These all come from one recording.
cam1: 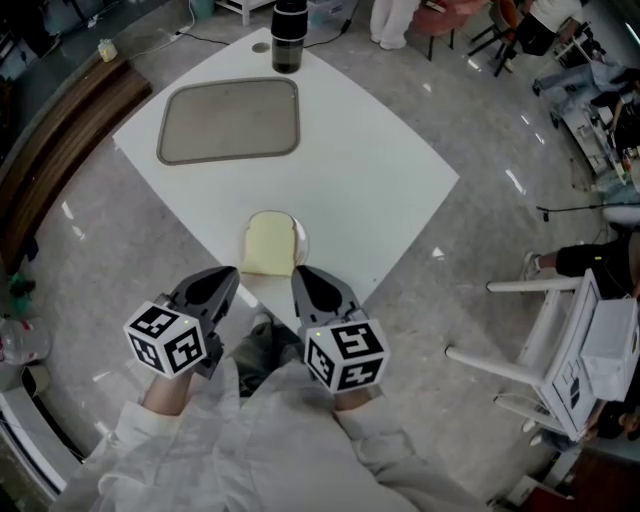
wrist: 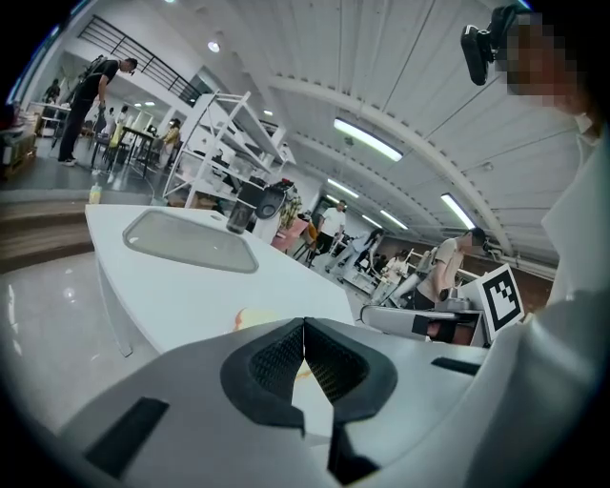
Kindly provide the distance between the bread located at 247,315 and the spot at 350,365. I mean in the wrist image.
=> They're about 0.7 feet apart.
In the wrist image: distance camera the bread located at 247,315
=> Somewhere near 0.7 feet.
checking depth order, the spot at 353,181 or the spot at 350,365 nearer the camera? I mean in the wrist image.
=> The spot at 350,365, by the look of it.
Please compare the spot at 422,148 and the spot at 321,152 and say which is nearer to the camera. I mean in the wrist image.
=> I'd say the spot at 422,148.
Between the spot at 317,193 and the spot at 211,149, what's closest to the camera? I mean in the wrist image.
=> Pretty sure it's the spot at 211,149.
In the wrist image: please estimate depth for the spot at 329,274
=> The camera is 11.8 feet from the spot at 329,274.
